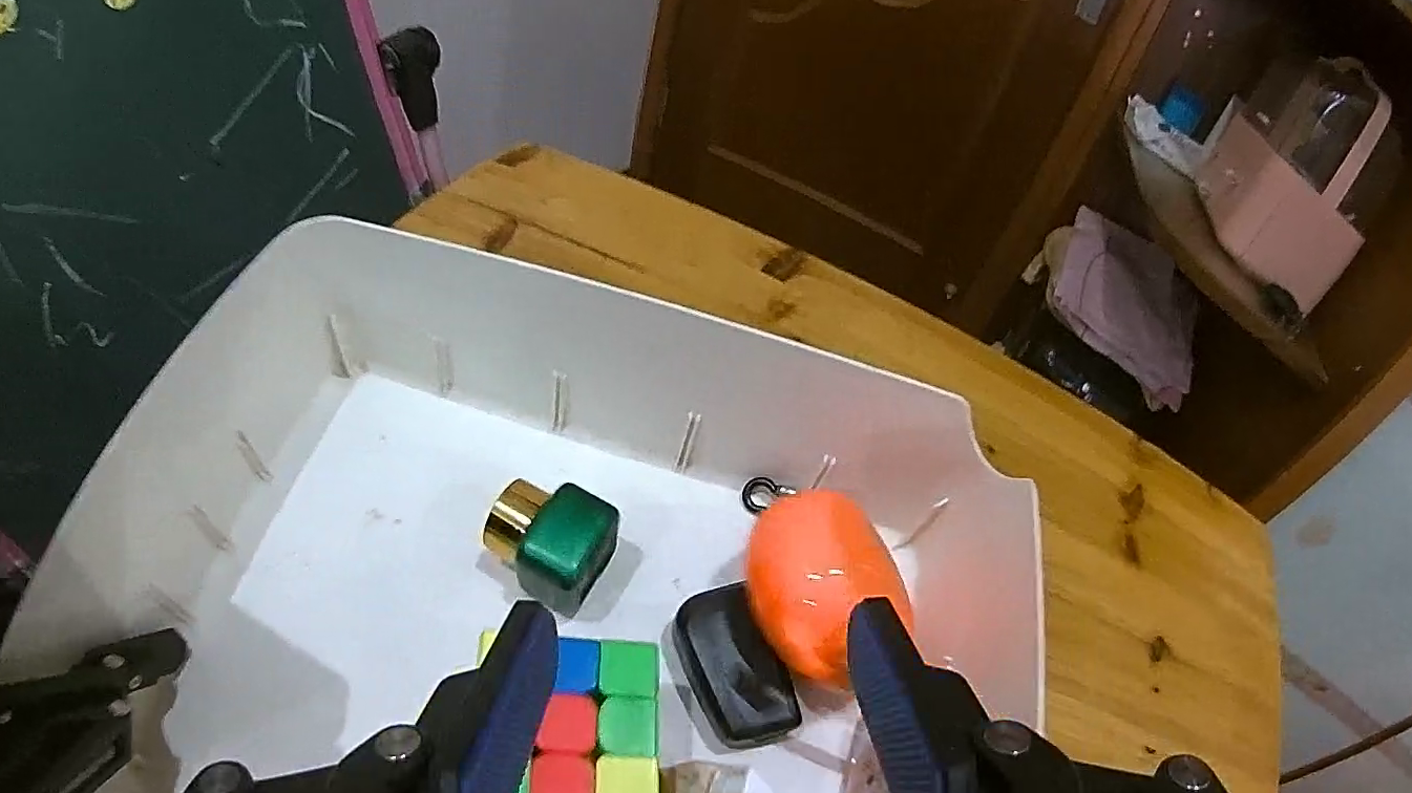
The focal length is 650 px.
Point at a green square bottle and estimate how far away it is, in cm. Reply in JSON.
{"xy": [557, 540], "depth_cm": 22.2}
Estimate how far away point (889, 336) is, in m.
0.383
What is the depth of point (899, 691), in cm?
9.0
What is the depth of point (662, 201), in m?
0.420
